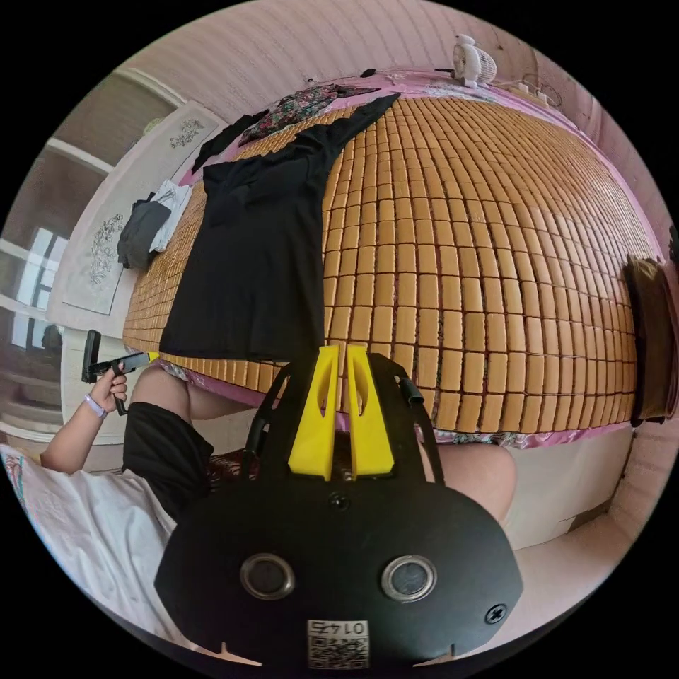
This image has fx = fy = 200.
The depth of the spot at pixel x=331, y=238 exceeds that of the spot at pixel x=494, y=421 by 9.6 cm.
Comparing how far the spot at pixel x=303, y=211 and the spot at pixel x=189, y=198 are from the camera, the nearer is the spot at pixel x=303, y=211.
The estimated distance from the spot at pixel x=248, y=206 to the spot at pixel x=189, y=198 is 68.7 cm.
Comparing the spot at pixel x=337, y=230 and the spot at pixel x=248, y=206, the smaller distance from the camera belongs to the spot at pixel x=337, y=230.
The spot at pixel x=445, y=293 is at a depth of 18.6 cm.
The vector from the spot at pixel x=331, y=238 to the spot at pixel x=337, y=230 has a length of 1.5 cm.
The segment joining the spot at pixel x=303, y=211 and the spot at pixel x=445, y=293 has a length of 24.7 cm.
